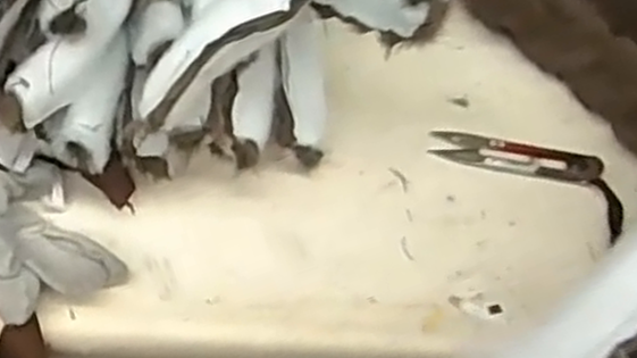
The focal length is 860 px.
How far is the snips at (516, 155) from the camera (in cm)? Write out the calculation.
Edges: (430, 142), (603, 174)
Actual size ≈ 10.6 cm
Size in pixels = √((603 - 430)² + (174 - 142)²) = 176 px
Depth = focal length × actual size / size in pixels = 860 × 10.6 / 176 = 51.8 cm
